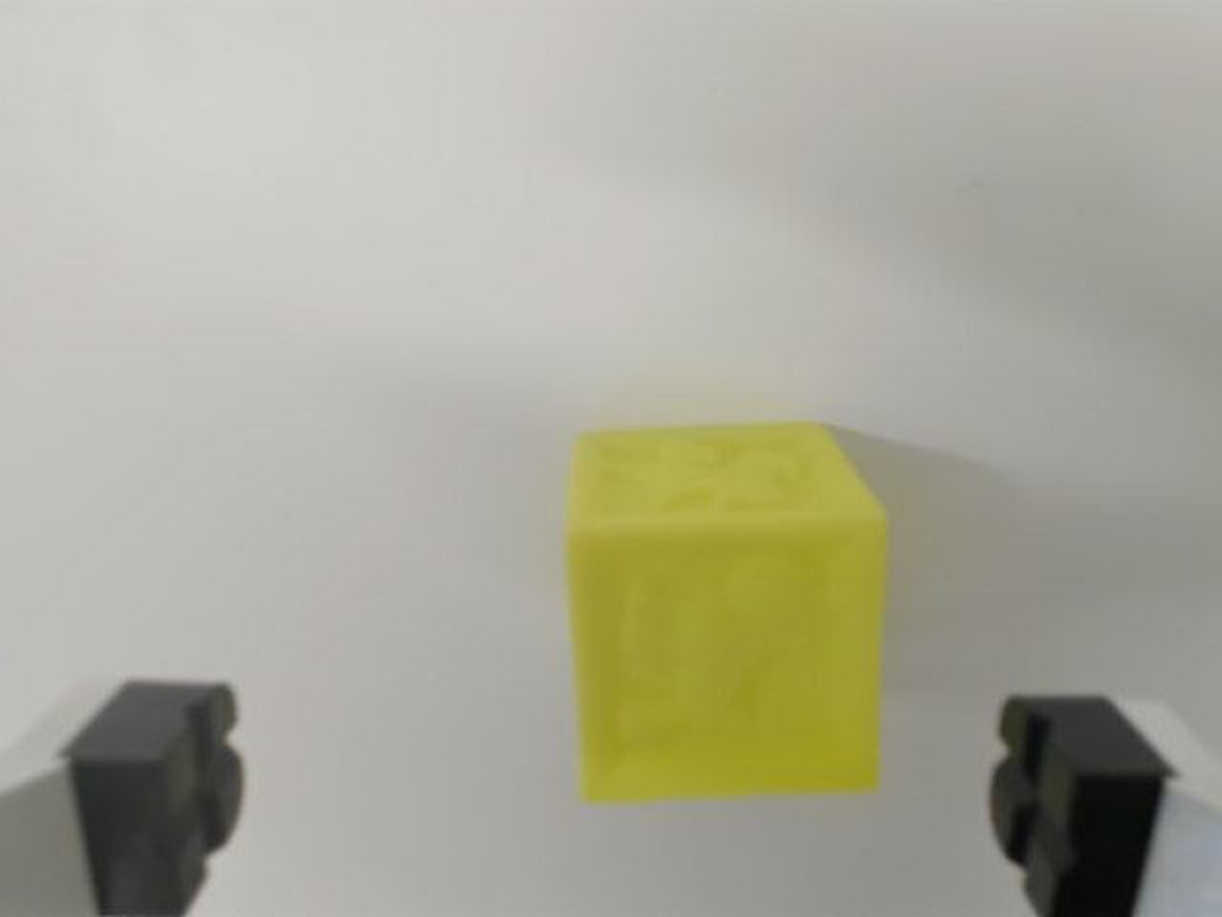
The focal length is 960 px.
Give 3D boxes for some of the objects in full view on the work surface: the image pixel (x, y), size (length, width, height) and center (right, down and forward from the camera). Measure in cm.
- yellow cube: [726, 585]; [6.0, 5.5, 4.7]; [2.2, 2.8, 19.3] cm

